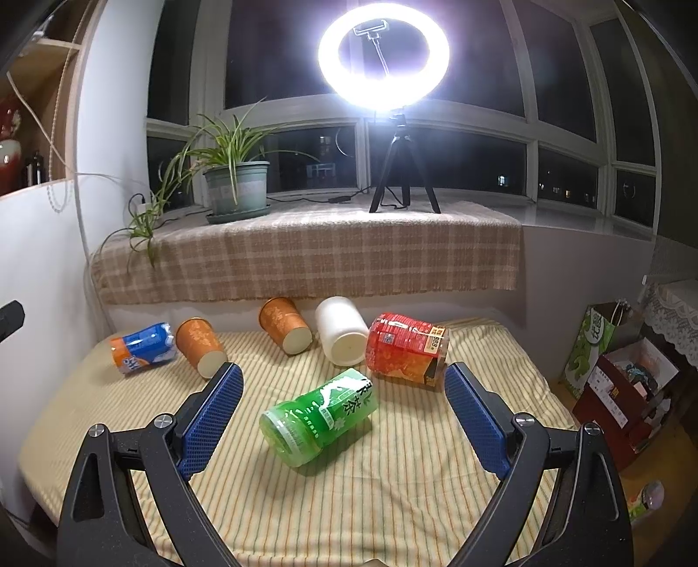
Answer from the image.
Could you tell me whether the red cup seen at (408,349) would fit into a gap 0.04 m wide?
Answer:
No
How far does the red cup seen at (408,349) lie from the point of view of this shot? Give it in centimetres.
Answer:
30.6 cm
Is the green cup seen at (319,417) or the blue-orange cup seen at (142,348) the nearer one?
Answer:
The green cup
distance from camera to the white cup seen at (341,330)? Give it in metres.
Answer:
0.355 m
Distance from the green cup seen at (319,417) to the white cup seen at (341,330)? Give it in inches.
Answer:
5.6 in
